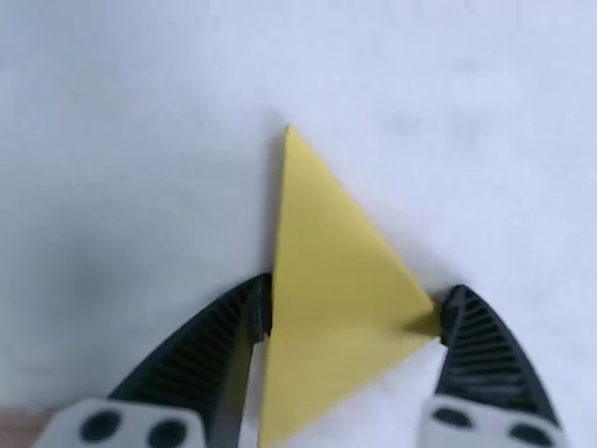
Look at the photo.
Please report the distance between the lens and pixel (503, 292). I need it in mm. 110 millimeters.
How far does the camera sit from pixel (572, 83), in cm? 9 centimeters.
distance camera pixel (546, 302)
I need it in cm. 11 centimeters.
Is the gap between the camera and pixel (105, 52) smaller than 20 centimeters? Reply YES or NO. YES.
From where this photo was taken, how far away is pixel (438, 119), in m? 0.10 meters.
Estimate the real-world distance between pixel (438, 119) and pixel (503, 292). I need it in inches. 2 inches.
